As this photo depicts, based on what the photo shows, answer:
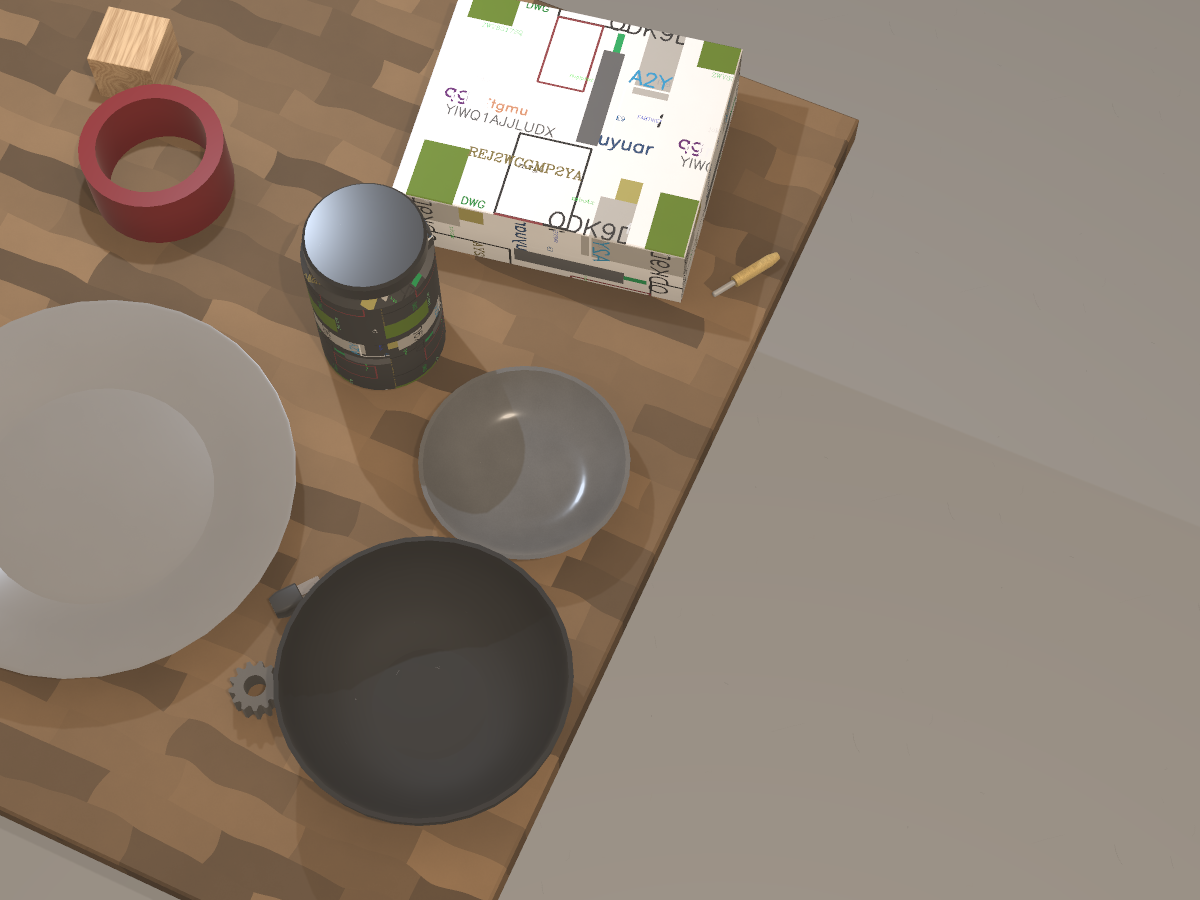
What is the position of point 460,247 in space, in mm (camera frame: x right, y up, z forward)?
(-96, 140, 1411)

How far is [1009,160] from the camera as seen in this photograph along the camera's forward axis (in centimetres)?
241.6

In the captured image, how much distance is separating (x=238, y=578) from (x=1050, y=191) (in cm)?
139.3

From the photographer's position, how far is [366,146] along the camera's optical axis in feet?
4.766

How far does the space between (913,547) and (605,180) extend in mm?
951

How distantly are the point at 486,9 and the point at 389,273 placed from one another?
0.883ft

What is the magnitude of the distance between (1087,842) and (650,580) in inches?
20.70

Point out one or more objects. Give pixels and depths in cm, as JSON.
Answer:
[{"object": "jar", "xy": [373, 285], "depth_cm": 124.8}, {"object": "cube", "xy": [133, 51], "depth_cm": 143.0}]

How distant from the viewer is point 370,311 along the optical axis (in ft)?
4.153

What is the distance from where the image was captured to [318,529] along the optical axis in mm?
1331

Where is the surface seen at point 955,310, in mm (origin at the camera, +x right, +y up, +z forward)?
(406, 160, 2332)

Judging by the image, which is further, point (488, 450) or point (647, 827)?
point (647, 827)

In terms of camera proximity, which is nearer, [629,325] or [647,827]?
[629,325]

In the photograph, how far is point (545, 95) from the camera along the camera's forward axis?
1.396m

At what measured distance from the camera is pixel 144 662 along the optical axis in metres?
1.267

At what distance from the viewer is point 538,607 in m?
1.262

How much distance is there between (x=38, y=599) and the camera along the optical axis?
1.305m

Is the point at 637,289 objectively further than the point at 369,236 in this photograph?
Yes
